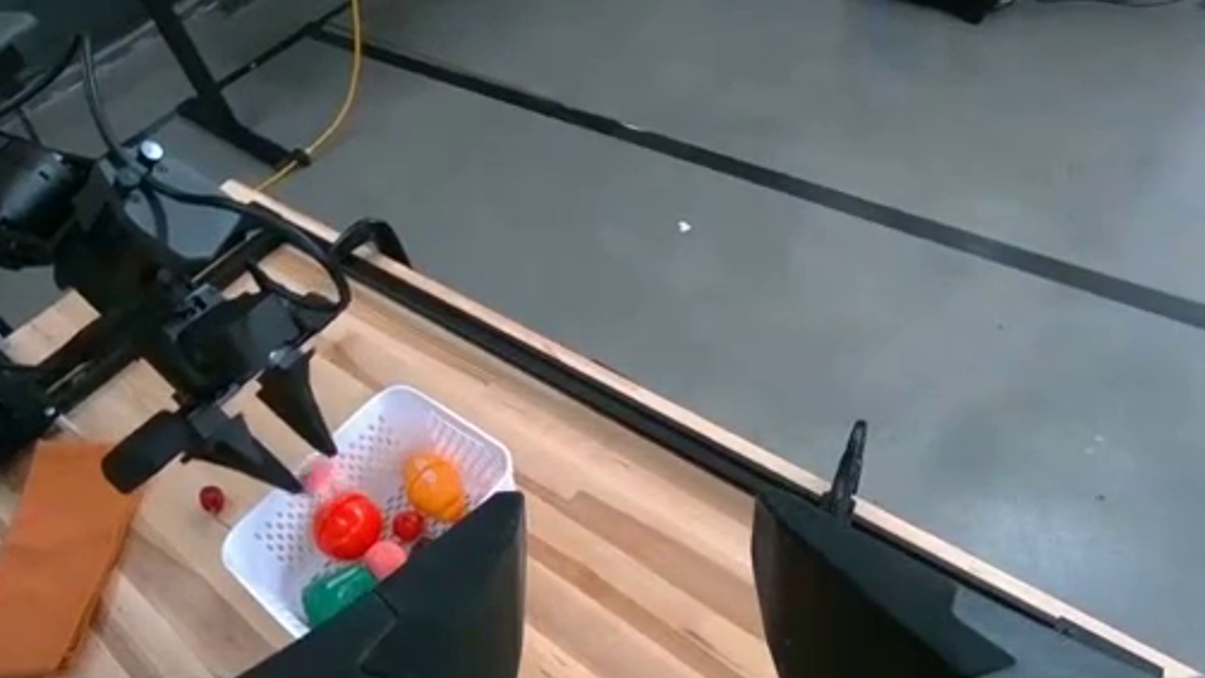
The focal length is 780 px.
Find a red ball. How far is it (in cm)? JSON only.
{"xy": [346, 525], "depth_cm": 61.4}
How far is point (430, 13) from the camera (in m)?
3.21
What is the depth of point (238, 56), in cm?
321.3
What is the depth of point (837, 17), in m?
2.72
